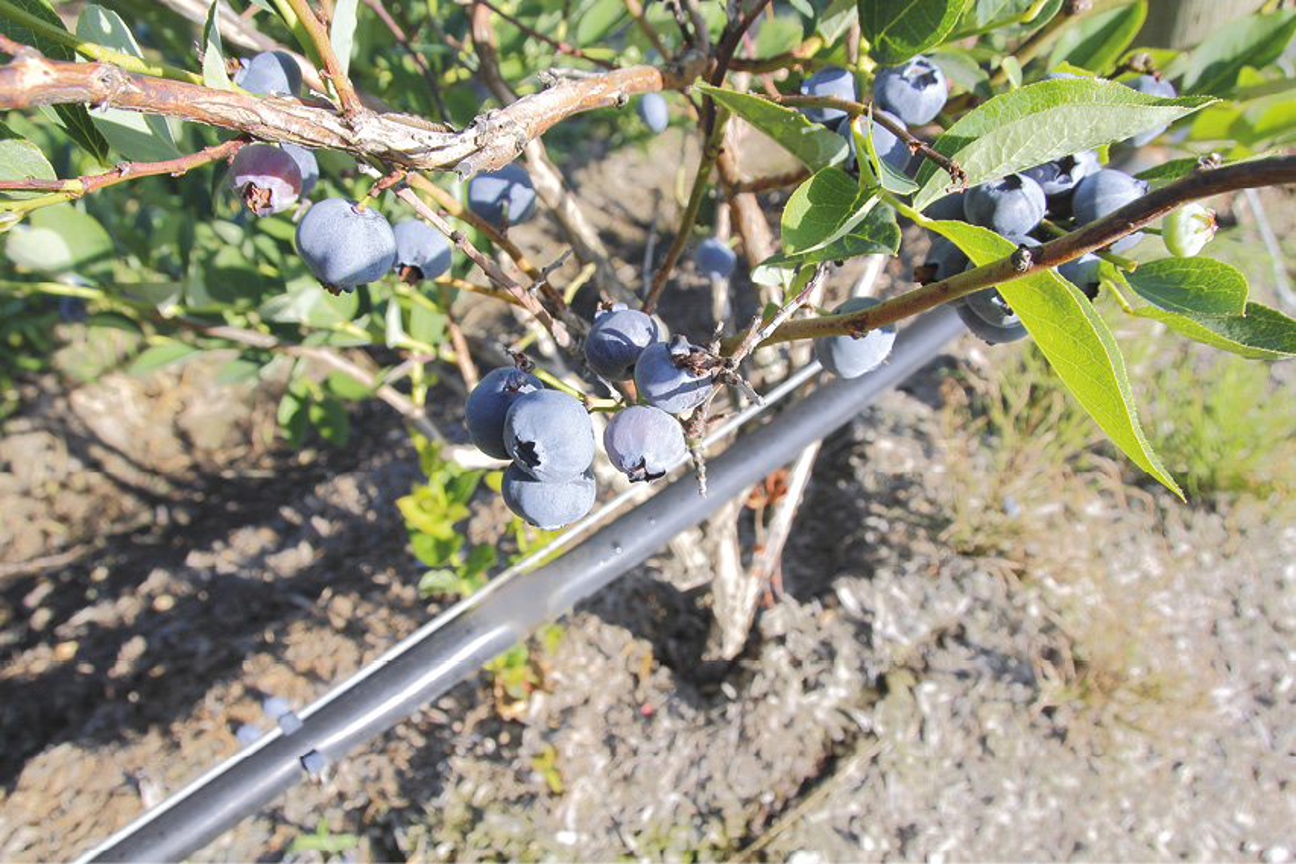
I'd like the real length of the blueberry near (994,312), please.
about 0.02 meters
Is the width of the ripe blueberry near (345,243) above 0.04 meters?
no
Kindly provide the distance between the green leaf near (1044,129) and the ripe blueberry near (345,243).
about 0.11 meters
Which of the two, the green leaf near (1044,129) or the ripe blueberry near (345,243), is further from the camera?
the ripe blueberry
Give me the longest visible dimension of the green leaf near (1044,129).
about 0.04 meters
